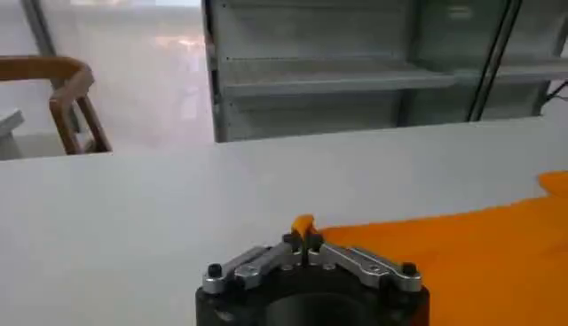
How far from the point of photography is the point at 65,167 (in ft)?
1.173

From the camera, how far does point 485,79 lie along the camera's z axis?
1.046m

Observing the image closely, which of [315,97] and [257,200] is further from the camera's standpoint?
[315,97]

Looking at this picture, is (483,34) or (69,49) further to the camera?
(69,49)

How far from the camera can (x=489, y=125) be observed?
0.509m

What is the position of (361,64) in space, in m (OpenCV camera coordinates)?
(0.332, -0.445, 1.266)

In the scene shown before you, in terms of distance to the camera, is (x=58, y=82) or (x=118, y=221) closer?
(x=118, y=221)

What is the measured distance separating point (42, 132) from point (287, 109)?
3.940 ft

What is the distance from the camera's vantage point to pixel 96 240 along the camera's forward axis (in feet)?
0.831

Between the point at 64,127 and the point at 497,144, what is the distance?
3.628 feet

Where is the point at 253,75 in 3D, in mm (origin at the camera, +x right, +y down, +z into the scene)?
(-115, -332, 1067)

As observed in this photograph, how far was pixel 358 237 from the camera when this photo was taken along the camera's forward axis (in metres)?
0.242

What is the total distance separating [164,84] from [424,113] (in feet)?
4.162

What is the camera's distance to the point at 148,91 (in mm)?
1464

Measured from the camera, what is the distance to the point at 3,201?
0.977 ft

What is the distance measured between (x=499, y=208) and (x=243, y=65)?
3.539 ft

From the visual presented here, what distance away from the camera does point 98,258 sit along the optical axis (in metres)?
0.237

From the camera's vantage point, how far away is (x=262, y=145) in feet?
1.387

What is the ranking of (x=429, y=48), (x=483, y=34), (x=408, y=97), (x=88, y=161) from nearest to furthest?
1. (x=88, y=161)
2. (x=483, y=34)
3. (x=429, y=48)
4. (x=408, y=97)

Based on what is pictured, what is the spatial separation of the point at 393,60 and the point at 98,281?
1455mm

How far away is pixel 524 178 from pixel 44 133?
71.51 inches

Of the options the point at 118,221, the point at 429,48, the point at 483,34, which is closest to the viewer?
the point at 118,221

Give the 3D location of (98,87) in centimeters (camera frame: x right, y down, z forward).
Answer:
(-90.9, -38.7, 141.4)
